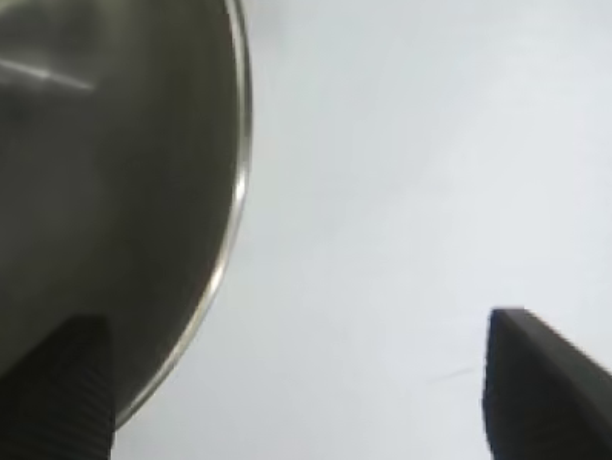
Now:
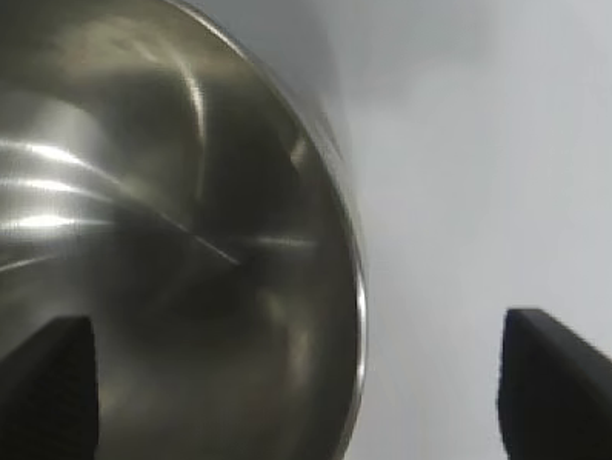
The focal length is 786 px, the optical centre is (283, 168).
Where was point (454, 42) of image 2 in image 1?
out of view
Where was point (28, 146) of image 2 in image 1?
out of view
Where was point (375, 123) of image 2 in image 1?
out of view
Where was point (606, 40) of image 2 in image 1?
out of view
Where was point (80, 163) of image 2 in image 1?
out of view
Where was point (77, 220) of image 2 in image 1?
out of view
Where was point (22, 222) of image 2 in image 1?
out of view
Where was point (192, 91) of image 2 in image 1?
out of view
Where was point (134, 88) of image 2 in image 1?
out of view
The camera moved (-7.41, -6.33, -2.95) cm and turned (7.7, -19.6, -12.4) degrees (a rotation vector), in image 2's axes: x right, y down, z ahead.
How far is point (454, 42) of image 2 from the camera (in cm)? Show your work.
Match in image 1: out of view, so can't triangulate
Estimated depth ≈ 29.9 cm
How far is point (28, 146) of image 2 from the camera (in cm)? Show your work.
Match in image 1: out of view, so can't triangulate
Estimated depth ≈ 32.1 cm
